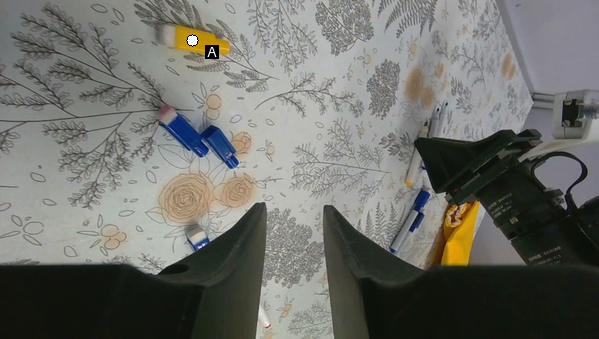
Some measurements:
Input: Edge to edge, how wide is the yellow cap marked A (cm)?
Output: 1.3
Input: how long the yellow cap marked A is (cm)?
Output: 4.3
